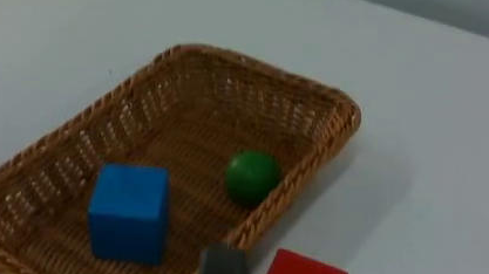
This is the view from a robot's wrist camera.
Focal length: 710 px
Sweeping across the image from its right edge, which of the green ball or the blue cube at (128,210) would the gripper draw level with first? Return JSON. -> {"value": "the green ball"}
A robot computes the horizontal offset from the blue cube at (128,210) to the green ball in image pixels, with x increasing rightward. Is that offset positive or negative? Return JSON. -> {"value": "positive"}
